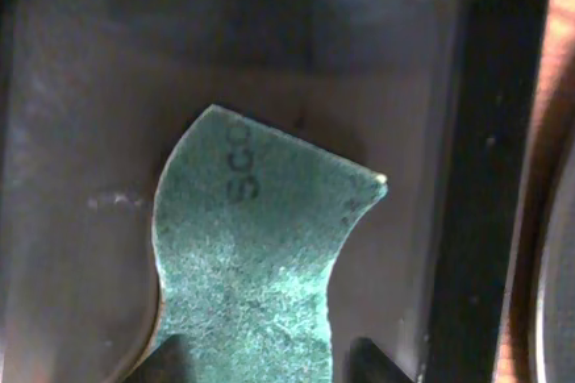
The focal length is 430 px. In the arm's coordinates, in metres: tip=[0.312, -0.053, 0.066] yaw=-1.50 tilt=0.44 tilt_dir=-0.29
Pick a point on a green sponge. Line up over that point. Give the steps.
Green sponge: pixel (263, 200)
Going straight down, the gripper lands at: (240, 302)
Offset right in the image: about 0.007 m
Offset up in the image: about 0.035 m
Image right, in the arm's axes = (cos(yaw), sin(yaw)) = (cos(-1.50), sin(-1.50)) = (0.071, -0.997)
Image up, in the arm's axes = (-sin(yaw), cos(yaw)) = (0.997, 0.071)
Move = offset right * image right + offset up * image up = 0.007 * (0.071, -0.997) + 0.035 * (0.997, 0.071) = (0.035, -0.004) m
Goal = tip + move = (0.312, -0.053) + (0.035, -0.004) = (0.347, -0.057) m
Distance to move = sqrt(0.035^2 + (-0.004)^2) = 0.035 m
Lined up to begin with (within 0.02 m)? 0.035 >= 0.02, so no
